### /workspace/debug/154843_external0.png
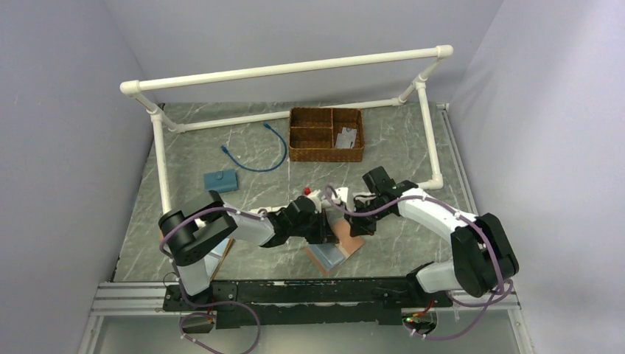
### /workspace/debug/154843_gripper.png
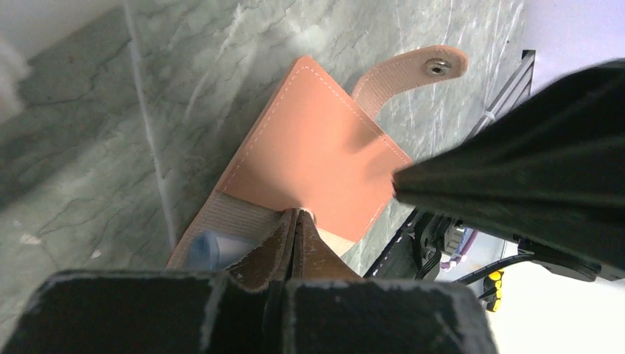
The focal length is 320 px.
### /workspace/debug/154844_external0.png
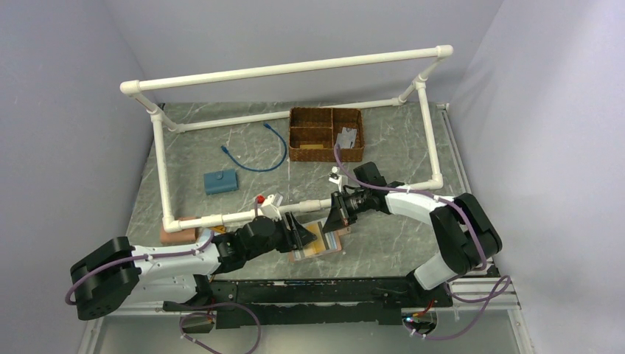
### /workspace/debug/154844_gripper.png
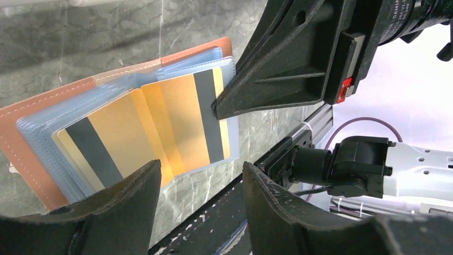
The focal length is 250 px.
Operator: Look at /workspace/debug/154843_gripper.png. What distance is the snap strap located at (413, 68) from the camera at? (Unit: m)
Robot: 0.143 m from the camera.
